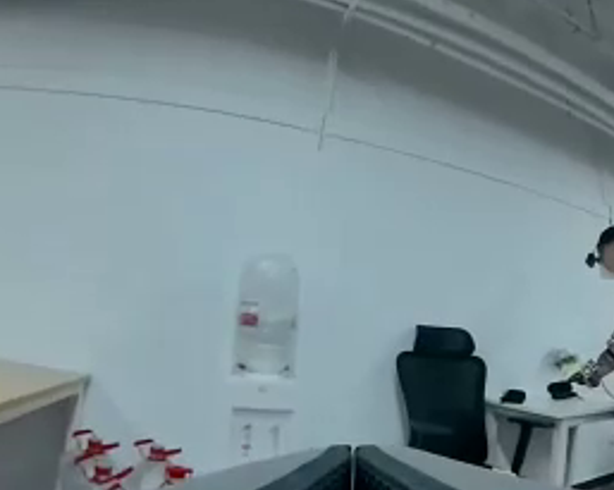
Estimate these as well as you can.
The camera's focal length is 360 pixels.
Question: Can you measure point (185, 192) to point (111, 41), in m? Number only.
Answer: 1.03

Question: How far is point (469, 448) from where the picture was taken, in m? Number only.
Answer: 1.45

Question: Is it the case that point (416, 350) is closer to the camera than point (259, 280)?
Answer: nope

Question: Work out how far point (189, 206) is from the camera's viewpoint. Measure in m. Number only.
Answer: 1.66

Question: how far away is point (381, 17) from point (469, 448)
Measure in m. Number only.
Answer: 2.26

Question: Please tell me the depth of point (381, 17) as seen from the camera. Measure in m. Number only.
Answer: 1.77

